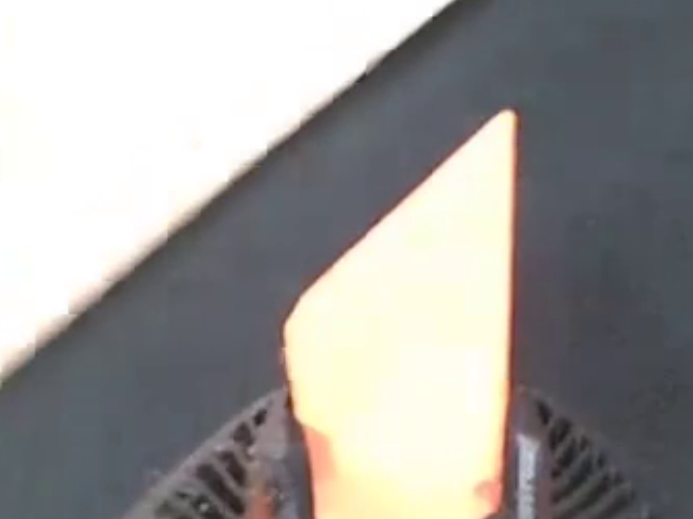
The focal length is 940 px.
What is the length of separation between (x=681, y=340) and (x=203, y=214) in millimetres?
101

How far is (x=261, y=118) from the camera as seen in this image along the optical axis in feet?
0.565

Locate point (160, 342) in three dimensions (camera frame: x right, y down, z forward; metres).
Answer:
(-0.034, 0.015, 0.176)

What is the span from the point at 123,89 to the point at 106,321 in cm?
4.1

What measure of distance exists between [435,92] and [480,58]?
0.011 meters

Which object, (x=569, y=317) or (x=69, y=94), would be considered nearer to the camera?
(x=69, y=94)

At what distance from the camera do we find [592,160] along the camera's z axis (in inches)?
7.24

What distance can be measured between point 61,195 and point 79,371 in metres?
0.032

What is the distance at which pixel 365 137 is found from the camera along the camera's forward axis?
0.579 ft

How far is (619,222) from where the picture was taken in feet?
0.613

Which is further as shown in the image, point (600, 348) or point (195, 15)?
point (600, 348)

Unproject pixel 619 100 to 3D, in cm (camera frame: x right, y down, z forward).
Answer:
(5.4, -3.2, 18.3)

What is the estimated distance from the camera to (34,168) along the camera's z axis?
16.7 centimetres

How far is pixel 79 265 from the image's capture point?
0.170 m

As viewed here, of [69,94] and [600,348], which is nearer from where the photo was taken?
[69,94]

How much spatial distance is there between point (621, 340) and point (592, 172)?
0.117 ft

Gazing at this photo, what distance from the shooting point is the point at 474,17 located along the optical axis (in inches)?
6.95

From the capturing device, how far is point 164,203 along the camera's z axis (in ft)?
0.562

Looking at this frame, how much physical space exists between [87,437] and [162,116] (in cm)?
6.0

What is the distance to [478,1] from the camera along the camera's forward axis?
0.176 meters

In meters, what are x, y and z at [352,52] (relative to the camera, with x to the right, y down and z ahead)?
(0.001, -0.037, 0.173)
